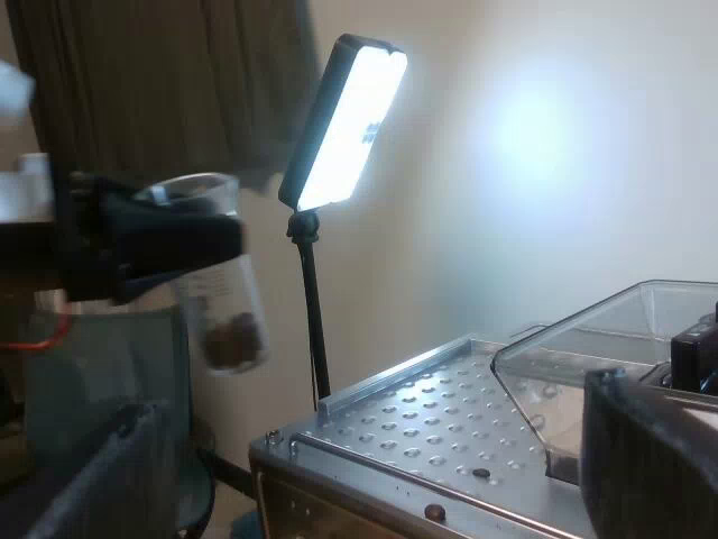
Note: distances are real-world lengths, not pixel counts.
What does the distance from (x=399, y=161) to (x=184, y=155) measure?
0.98m

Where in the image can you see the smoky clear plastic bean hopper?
(629, 336)

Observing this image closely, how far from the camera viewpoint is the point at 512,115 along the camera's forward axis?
1.26 meters

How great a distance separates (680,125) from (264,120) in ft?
3.67

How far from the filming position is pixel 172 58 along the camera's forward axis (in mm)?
2149

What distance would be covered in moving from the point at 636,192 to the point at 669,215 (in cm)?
6.4

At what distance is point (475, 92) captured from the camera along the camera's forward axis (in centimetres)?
131.6

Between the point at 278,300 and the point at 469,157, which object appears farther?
the point at 278,300

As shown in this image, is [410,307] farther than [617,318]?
Yes

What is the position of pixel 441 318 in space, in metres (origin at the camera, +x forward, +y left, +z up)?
(1.474, -0.156, -0.078)

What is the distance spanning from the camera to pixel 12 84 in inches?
13.05

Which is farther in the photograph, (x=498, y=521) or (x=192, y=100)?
(x=192, y=100)

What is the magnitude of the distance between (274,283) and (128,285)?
5.616ft

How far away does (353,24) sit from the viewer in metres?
1.53

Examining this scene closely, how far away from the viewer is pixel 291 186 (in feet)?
4.07

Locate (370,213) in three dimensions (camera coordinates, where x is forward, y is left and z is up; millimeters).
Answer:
(1591, -4, 159)

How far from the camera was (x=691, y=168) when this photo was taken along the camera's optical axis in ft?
3.40

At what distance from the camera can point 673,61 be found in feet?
3.39
